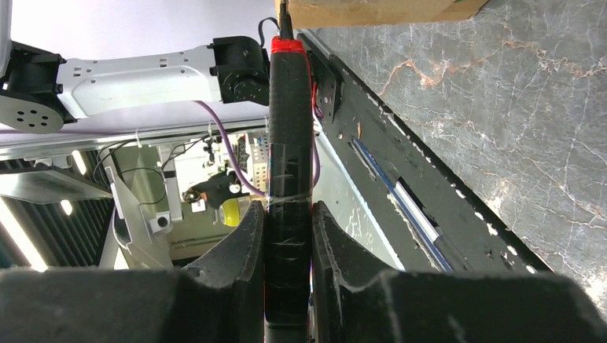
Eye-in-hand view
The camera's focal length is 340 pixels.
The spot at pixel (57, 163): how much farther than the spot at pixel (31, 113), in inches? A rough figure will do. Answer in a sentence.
The depth gap between the spot at pixel (31, 113) and the farther spot at pixel (57, 163) is 15 in.
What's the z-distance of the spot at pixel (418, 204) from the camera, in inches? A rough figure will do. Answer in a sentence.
From where the picture was taken, the spot at pixel (418, 204) is about 12 in away.
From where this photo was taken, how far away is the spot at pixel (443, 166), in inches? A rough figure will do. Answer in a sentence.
The camera sees the spot at pixel (443, 166) at a depth of 10 in.
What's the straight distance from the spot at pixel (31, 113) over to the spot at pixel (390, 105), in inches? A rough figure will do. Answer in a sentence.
From the spot at pixel (31, 113) to the spot at pixel (390, 105) it is 17 in.
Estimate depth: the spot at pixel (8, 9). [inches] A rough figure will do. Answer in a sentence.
From where the picture was taken, the spot at pixel (8, 9) is about 13 in away.
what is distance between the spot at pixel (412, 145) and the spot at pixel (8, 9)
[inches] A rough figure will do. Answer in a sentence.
The spot at pixel (412, 145) and the spot at pixel (8, 9) sit about 16 in from each other.
